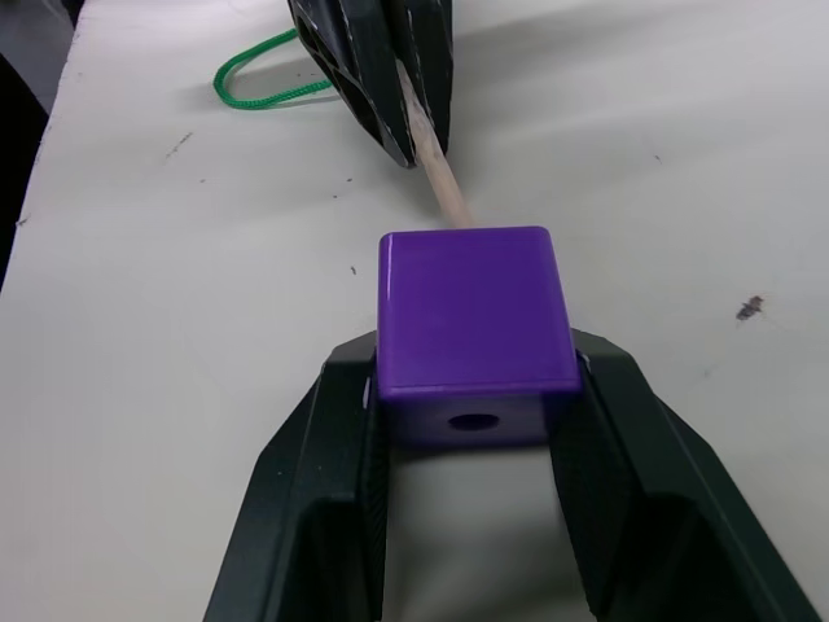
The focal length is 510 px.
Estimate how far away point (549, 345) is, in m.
0.072
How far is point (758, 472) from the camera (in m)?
0.087
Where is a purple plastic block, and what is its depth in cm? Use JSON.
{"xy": [476, 357], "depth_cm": 7.2}
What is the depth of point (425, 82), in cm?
10.6
